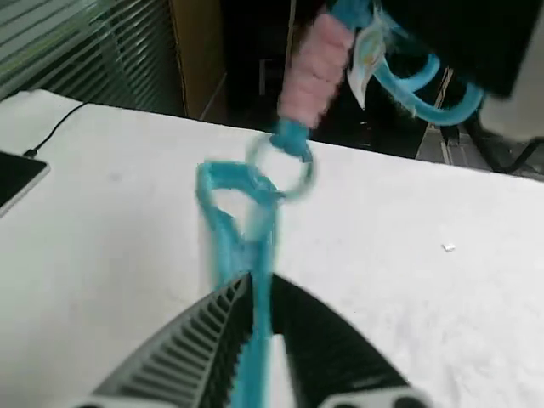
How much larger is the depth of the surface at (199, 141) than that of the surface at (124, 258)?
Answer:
14.7 centimeters
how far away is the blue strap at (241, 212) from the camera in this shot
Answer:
46.0 centimeters
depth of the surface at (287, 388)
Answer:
32.7 centimeters
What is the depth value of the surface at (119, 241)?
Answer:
41.4 centimeters
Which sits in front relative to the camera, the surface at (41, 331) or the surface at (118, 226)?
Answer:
the surface at (41, 331)
